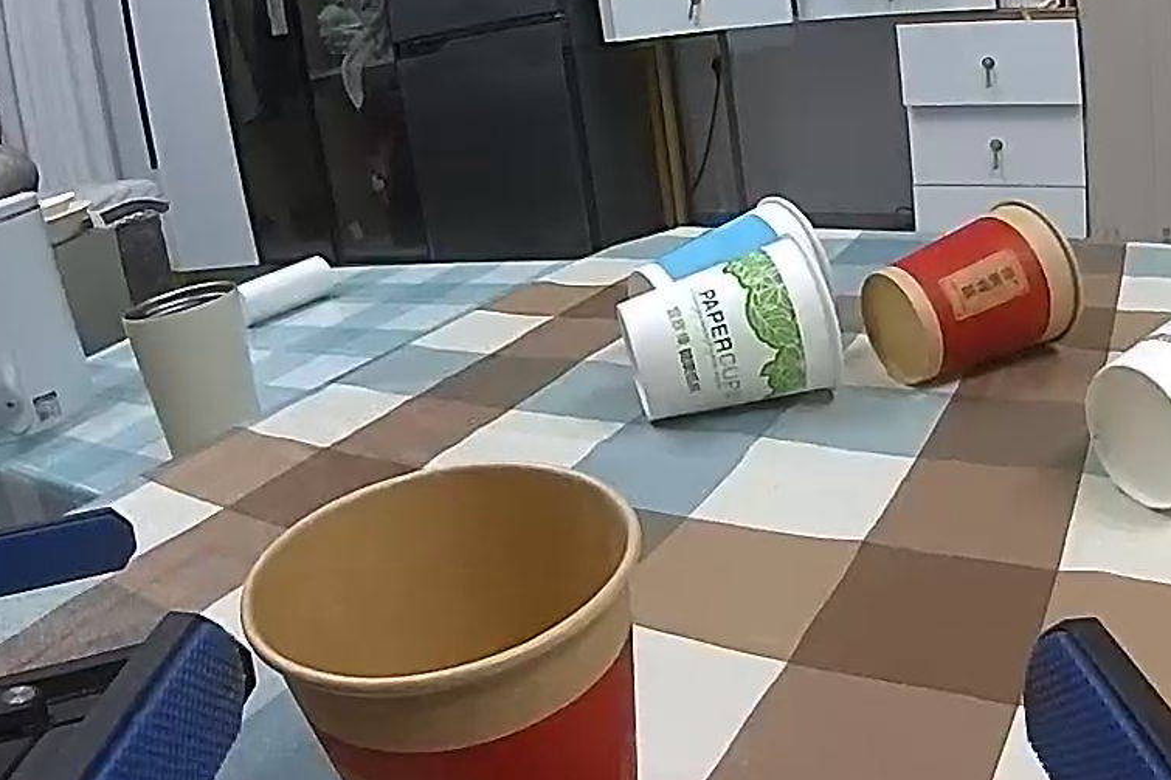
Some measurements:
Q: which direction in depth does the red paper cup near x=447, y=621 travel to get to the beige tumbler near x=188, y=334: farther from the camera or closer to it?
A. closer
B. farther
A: B
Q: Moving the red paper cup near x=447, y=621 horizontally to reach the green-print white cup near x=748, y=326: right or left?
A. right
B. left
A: A
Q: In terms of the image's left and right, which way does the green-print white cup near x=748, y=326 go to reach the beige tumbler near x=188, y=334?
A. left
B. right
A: A
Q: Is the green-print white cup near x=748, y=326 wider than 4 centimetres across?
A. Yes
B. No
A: A
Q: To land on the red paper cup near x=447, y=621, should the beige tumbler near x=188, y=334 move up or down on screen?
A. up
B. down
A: B
